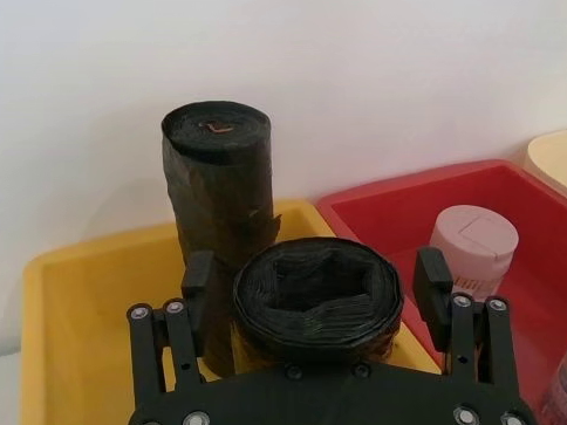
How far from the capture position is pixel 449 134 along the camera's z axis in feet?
1.177

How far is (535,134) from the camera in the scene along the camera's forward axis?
41.2 centimetres

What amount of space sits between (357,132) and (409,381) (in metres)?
0.227

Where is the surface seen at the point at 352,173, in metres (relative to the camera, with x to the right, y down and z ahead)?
(0.052, -0.029, 0.346)

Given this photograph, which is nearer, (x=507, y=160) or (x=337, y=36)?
(x=337, y=36)

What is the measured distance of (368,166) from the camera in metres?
0.348

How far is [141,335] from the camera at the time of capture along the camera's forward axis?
0.145 m

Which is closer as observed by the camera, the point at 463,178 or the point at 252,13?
the point at 252,13

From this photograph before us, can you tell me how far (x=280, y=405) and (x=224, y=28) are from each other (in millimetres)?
204

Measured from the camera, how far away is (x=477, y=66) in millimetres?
333

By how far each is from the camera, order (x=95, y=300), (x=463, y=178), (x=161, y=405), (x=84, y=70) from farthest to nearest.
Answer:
1. (x=463, y=178)
2. (x=95, y=300)
3. (x=84, y=70)
4. (x=161, y=405)

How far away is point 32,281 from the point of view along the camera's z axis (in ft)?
0.854

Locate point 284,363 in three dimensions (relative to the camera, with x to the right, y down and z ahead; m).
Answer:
(0.000, 0.043, 0.130)

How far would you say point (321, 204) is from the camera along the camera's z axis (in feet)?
1.099

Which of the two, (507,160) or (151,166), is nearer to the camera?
(151,166)

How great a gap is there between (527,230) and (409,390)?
30.7 cm

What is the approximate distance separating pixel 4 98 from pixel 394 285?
211mm

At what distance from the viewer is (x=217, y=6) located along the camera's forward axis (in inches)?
9.65

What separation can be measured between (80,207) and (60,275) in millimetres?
42

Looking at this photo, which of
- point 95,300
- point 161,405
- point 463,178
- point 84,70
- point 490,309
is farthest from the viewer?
point 463,178

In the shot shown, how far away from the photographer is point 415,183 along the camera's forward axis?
36.1 cm

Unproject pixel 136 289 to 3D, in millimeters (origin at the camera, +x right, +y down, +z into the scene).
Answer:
(-96, 51, 305)

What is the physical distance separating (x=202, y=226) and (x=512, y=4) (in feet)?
0.896
